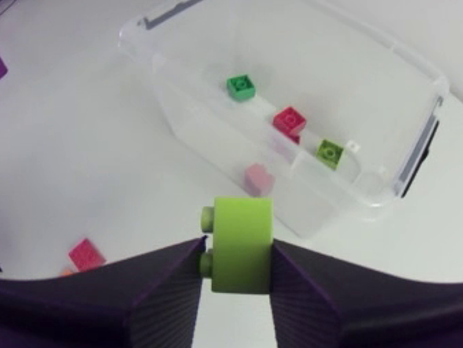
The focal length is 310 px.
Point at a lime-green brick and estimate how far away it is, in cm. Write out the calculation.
Pixel: (239, 245)
Endpoints: (235, 294), (237, 197)
Size in the image = sqrt((237 - 235)^2 + (294 - 197)^2) = 97 px
Actual size ≈ 3.2 cm
Depth = focal length * actual size / size in the image = 310 * 3.2 / 97 = 10.2 cm
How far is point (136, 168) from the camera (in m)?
0.390
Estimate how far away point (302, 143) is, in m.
0.415
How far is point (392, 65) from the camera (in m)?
0.283
